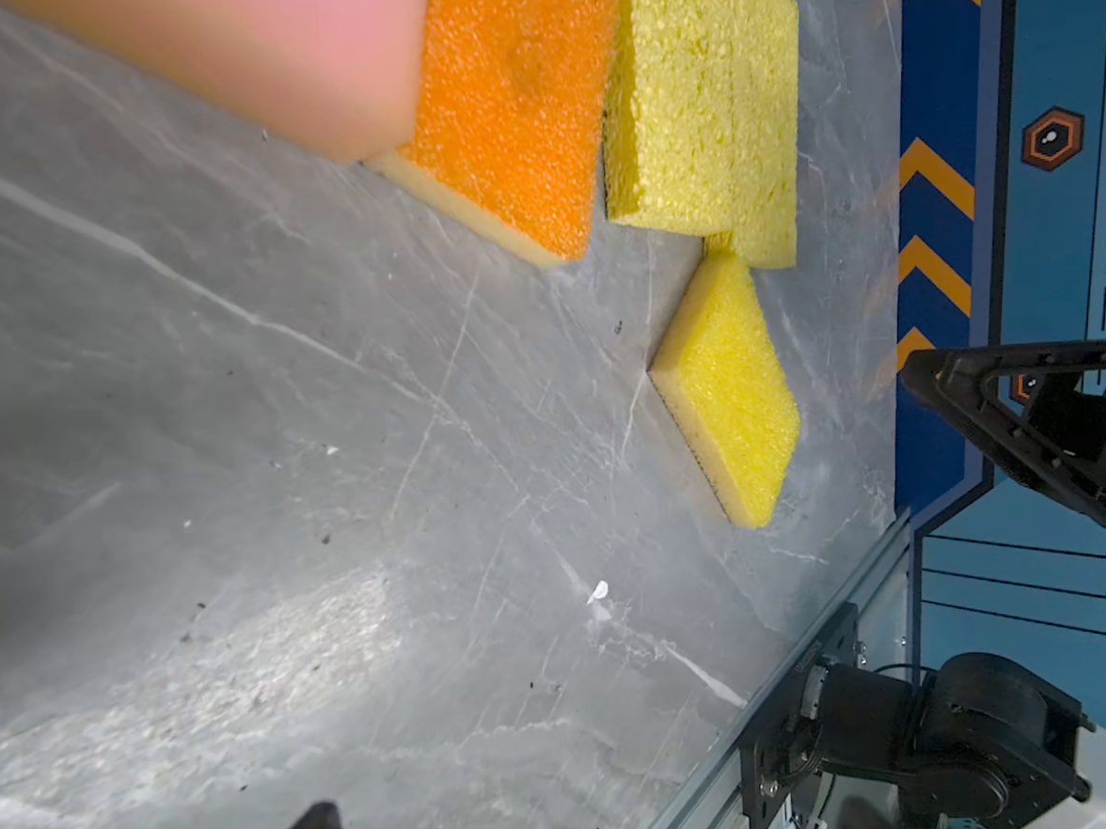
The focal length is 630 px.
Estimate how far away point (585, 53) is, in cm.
19.6
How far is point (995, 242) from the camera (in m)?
0.583
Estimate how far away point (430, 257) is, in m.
0.182
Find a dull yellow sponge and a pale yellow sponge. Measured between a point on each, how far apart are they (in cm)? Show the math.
Dull yellow sponge: at (767, 54), depth ≈ 30.6 cm
Pale yellow sponge: at (718, 372), depth ≈ 28.7 cm
Gap across the image ≈ 15.0 cm
Depth gap = 30.6 - 28.7 = 1.9 cm
Total distance = √(gap across the image² + depth gap²) = √(15.0² + 1.9²) = 15.1 cm
